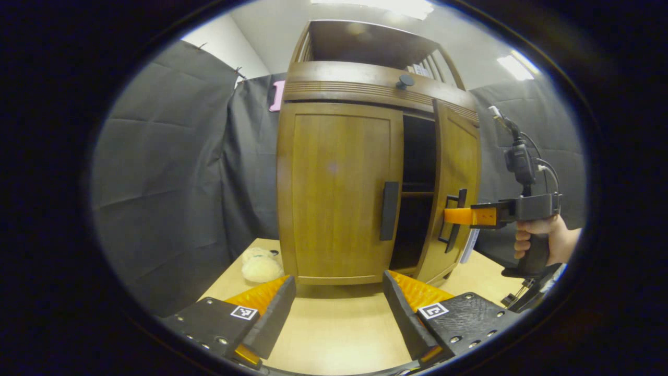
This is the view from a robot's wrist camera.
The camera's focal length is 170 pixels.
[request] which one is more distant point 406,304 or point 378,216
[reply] Point 378,216
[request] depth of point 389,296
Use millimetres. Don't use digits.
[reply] One hundred three millimetres
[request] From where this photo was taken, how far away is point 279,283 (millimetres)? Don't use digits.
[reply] One hundred thirteen millimetres
